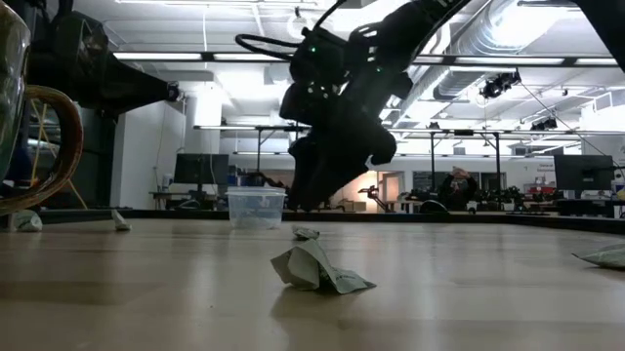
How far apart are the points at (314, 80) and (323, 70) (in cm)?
6.7
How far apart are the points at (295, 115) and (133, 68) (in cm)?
21.4
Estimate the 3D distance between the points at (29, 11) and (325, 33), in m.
0.361
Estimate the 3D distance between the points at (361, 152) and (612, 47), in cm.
36.0
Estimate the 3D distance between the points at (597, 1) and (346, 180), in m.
0.387
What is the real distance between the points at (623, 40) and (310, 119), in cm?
39.1
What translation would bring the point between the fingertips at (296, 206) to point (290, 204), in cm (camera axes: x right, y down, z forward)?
-0.8, 0.0, 2.4
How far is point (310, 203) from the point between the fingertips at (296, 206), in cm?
3.2
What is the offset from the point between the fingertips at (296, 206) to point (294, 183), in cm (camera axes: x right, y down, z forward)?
-0.4, -2.5, 3.0
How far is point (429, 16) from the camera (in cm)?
39.4
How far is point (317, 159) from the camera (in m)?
0.423
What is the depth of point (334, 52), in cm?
39.8
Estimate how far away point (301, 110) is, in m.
0.354
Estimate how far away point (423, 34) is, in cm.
38.7
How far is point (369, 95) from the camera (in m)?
0.382
